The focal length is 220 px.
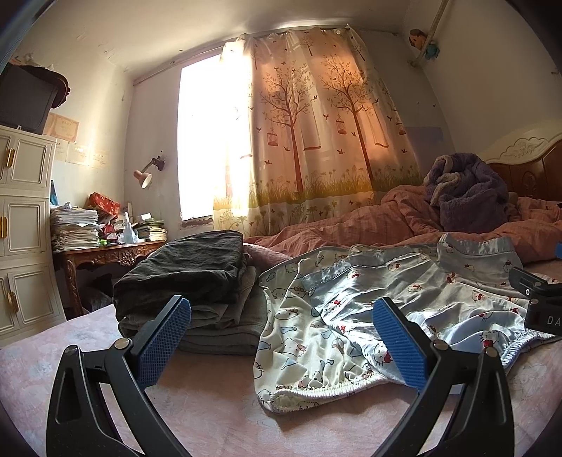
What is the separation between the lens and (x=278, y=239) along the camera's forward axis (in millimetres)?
1043

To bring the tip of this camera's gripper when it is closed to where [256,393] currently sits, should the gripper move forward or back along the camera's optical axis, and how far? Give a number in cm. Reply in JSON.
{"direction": "forward", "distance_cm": 5.8}

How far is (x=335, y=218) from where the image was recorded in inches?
41.45

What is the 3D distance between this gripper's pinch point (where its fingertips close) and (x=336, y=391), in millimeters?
138

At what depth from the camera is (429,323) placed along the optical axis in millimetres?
227

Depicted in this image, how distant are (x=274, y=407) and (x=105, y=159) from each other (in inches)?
83.47

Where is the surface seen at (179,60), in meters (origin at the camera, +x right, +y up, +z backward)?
(-1.042, 1.802, -1.517)

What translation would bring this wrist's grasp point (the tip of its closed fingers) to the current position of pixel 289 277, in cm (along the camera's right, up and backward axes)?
(2.3, -6.3, -35.4)

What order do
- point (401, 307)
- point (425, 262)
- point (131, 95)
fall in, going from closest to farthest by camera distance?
point (401, 307)
point (425, 262)
point (131, 95)

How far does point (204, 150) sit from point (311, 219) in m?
0.966

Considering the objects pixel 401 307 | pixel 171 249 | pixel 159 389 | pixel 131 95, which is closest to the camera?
pixel 159 389

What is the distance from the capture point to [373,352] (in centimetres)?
19.1

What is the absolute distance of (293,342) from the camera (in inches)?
11.58

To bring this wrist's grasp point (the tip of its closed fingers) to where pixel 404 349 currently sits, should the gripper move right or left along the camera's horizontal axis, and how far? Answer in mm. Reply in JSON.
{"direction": "right", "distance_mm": 53}

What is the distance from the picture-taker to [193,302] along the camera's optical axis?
298 mm

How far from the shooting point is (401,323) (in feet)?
0.259

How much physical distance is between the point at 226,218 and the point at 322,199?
0.640 metres

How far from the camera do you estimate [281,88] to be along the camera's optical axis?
1.456 metres

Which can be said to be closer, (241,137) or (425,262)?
(425,262)

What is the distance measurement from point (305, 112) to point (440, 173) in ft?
3.313

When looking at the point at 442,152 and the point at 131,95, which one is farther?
the point at 131,95

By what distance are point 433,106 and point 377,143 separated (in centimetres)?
78.6

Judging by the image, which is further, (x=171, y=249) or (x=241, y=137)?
(x=241, y=137)

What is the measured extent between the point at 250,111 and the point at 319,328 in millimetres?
1468

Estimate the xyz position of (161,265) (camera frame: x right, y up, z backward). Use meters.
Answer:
(-0.243, -0.065, -0.395)

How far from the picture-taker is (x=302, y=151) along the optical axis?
4.528 ft

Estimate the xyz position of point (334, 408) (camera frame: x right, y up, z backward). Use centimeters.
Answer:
(5.3, -16.8, -15.3)
